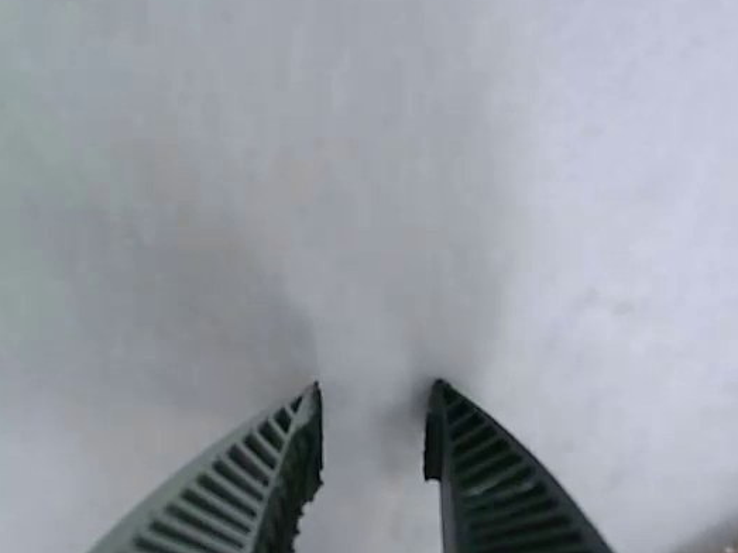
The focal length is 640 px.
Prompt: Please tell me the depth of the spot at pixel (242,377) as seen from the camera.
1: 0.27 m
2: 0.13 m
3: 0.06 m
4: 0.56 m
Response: 2

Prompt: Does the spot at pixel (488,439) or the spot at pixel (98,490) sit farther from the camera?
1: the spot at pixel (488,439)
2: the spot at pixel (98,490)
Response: 2

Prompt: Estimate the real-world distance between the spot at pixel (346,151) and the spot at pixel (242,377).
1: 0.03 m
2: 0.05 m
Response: 2

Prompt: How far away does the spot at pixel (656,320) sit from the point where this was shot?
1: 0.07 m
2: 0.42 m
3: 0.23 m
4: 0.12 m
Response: 4

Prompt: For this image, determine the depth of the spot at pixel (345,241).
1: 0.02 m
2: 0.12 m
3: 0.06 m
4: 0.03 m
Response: 2

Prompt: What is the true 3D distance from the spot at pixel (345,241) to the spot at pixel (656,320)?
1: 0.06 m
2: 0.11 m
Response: 1

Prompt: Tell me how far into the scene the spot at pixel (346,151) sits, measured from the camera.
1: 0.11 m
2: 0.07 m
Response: 1

